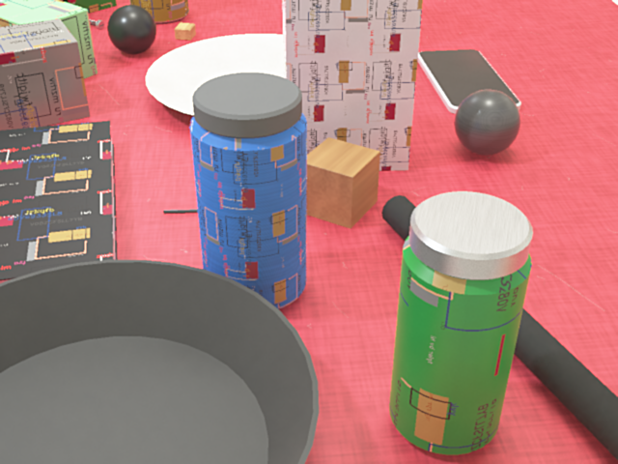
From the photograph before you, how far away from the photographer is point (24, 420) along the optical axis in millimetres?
437

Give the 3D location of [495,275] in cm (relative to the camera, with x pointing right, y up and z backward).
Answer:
(8.5, -1.9, -35.2)

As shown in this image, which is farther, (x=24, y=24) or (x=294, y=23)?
(x=24, y=24)

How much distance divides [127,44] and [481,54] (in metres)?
0.40

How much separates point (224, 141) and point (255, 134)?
1.9cm

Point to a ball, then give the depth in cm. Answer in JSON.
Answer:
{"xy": [487, 122], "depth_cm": 66.4}

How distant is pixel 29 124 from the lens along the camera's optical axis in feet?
2.42

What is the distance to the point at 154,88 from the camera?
2.530 ft

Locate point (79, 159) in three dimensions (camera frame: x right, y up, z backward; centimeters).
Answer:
(-18.9, 5.9, -64.2)

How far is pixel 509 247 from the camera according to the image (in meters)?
0.35

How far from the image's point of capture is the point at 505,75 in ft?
2.79

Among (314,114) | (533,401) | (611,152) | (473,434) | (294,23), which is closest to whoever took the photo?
(473,434)

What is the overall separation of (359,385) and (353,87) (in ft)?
0.87

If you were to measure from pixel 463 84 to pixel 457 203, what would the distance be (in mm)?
461

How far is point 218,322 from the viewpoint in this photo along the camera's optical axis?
47.8cm

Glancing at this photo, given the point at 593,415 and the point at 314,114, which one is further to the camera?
the point at 314,114

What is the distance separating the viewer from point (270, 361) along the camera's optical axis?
44.7 centimetres

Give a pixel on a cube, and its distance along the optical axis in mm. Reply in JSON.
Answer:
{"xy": [342, 182], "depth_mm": 584}

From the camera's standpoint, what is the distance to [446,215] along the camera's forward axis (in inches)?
14.65
